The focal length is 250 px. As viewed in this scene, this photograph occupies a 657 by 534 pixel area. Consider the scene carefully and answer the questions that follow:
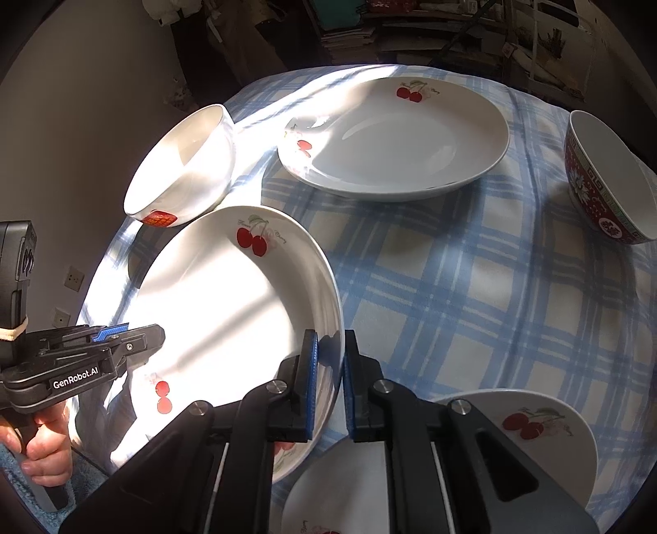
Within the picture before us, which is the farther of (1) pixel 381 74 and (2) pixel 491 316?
(1) pixel 381 74

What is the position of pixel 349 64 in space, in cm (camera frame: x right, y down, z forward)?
(8.2, -77.4, 70.4)

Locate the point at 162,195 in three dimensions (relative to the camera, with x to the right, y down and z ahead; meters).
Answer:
(-0.124, -0.058, 0.155)

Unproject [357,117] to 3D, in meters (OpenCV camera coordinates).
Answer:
(0.030, -0.156, 0.220)

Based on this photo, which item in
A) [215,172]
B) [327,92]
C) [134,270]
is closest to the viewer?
[215,172]

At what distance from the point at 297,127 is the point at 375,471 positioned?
0.872 feet

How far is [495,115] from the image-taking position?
5.45 inches

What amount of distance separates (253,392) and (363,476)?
8.8 cm

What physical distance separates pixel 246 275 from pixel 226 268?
0.78 inches

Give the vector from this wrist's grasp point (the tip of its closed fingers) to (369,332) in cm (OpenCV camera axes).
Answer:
(2.3, -0.3, 1.0)

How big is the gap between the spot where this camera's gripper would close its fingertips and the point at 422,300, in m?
0.057

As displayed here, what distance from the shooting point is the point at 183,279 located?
183mm

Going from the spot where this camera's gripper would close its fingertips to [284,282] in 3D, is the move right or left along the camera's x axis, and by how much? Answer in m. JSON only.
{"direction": "left", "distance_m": 0.028}

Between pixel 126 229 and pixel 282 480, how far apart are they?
398mm

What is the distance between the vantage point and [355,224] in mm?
165

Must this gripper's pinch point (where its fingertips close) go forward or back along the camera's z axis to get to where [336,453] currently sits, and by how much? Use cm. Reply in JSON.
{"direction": "back", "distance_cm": 3.1}

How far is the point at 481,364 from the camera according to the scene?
11.4 centimetres

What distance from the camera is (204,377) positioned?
154 mm

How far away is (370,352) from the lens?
136 mm

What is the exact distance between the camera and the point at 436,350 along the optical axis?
12.4 cm

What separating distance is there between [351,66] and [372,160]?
25.1 centimetres

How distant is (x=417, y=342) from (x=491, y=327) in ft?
0.148

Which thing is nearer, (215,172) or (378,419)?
(378,419)

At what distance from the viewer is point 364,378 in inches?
3.33

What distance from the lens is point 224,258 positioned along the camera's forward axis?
7.13 inches

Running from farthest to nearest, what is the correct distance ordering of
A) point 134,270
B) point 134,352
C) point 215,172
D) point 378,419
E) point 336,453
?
point 134,270, point 215,172, point 134,352, point 336,453, point 378,419

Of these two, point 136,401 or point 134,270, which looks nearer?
point 136,401
